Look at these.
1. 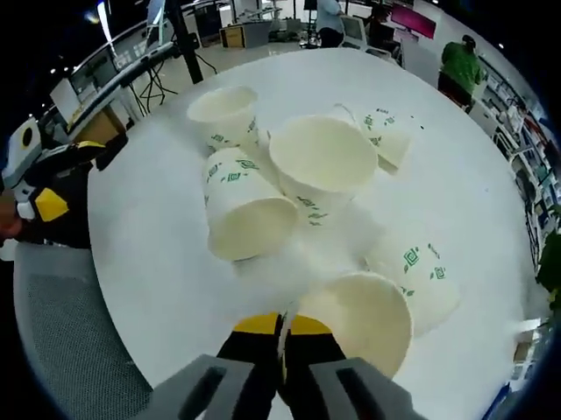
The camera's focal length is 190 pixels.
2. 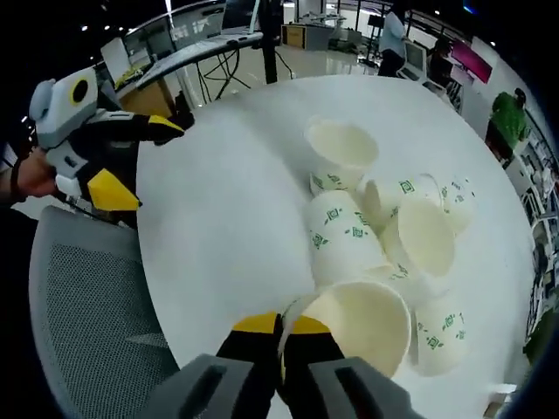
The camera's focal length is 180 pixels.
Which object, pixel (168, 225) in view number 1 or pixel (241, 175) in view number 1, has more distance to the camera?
Pixel (168, 225) in view number 1
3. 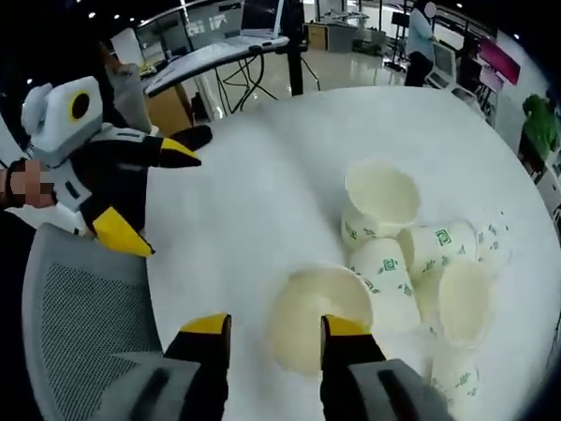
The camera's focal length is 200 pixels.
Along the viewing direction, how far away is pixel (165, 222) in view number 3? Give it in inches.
9.9 in
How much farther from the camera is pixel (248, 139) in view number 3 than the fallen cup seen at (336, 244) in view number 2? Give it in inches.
7.5 in
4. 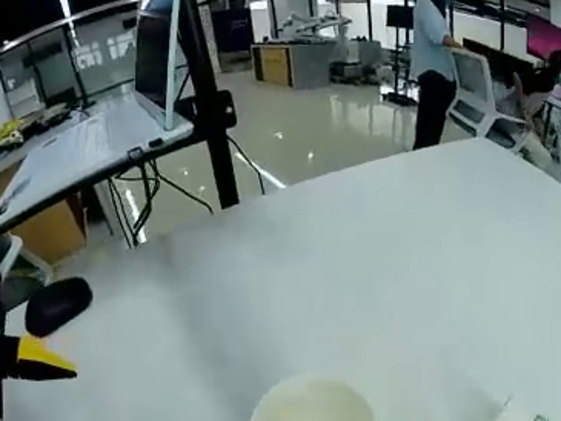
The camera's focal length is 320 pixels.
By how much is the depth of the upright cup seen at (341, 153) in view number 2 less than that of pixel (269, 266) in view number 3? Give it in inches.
1.7 in
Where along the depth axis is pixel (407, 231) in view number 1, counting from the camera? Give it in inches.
4.6 in
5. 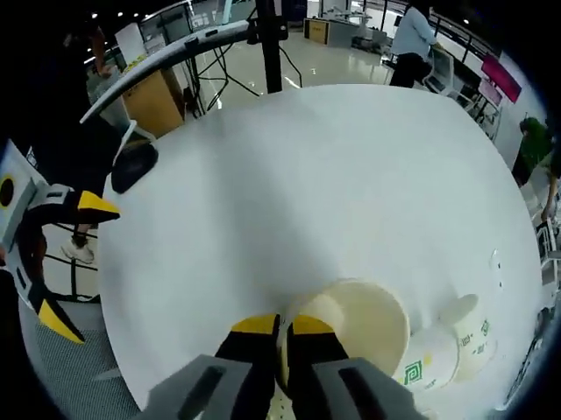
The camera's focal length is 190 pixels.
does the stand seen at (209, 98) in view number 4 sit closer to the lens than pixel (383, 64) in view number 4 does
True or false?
True
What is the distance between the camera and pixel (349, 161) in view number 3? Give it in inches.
10.9 in
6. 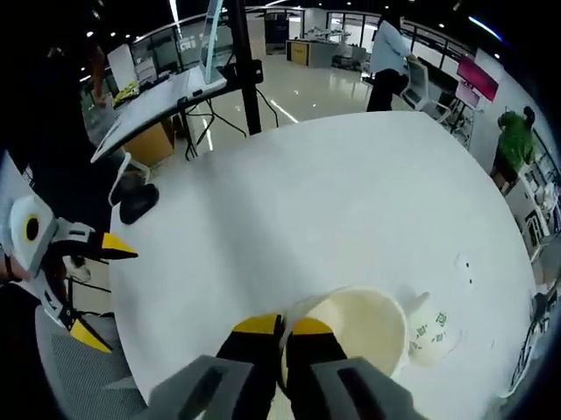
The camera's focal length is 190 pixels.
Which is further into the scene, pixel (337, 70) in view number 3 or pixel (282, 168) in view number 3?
Pixel (337, 70) in view number 3
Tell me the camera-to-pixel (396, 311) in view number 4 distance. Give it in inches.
11.9 in
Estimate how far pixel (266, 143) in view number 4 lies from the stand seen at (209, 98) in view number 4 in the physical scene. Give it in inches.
88.0 in
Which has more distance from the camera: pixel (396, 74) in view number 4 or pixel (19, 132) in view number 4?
Pixel (396, 74) in view number 4
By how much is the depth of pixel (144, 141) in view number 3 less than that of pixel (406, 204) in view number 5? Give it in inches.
1.2 in
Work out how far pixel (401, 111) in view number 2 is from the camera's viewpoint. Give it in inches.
12.8 in
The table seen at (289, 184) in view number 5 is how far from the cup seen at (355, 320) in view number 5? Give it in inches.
5.8 in
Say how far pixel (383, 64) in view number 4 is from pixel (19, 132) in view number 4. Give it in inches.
178.7 in
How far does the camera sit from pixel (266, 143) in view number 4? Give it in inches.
105.3 in
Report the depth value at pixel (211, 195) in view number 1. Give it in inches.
5.1 in
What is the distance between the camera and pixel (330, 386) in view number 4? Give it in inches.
6.6 in
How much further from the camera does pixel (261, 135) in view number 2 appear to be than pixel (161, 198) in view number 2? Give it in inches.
1.7 in
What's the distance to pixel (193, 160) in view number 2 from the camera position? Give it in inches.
10.3 in
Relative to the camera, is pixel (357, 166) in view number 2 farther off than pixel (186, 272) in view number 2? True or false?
False
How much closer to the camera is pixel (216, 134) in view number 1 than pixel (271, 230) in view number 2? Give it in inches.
2.2 in
